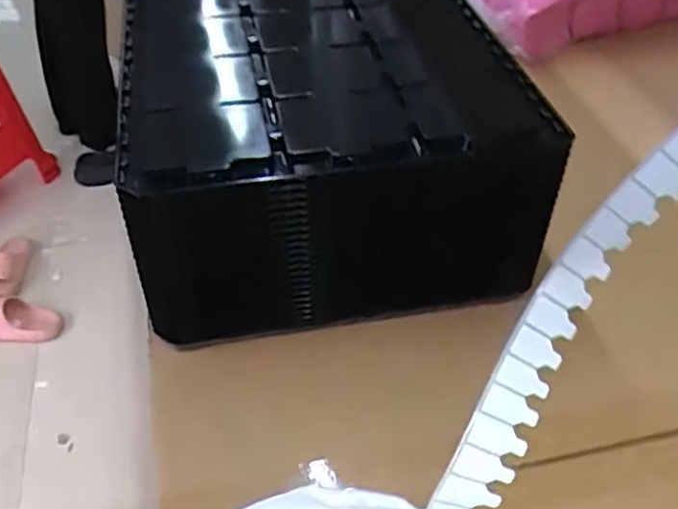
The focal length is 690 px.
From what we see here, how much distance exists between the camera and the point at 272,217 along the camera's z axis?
52.3 centimetres

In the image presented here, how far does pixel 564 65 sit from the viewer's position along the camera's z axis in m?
0.971

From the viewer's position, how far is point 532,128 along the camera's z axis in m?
0.540

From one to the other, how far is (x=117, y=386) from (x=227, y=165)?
0.976 m

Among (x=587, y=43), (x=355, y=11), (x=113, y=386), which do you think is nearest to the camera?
(x=355, y=11)

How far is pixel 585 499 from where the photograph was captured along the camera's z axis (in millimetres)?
496

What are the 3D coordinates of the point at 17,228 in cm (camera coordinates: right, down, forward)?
(-80.7, -6.6, 172.4)

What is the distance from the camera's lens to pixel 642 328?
570mm

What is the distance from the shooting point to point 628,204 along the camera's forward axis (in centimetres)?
37.7

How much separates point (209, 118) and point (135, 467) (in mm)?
1054

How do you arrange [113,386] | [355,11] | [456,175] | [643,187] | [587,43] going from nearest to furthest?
[643,187], [456,175], [355,11], [587,43], [113,386]

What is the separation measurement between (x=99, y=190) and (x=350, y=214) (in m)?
1.264

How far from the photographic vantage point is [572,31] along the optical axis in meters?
0.925

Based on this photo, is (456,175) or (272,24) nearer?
(456,175)

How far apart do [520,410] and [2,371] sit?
1.483 meters

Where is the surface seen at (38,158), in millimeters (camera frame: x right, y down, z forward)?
(-733, -233, 1677)

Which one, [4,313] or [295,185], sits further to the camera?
[4,313]

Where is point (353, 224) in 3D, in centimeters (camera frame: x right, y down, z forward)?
(1.1, -2.4, 54.4)

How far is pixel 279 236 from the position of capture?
54.3cm

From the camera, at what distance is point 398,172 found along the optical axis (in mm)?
521

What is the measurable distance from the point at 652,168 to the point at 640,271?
20.3 cm

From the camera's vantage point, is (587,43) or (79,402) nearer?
(587,43)

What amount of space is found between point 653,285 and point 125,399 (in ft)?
3.485
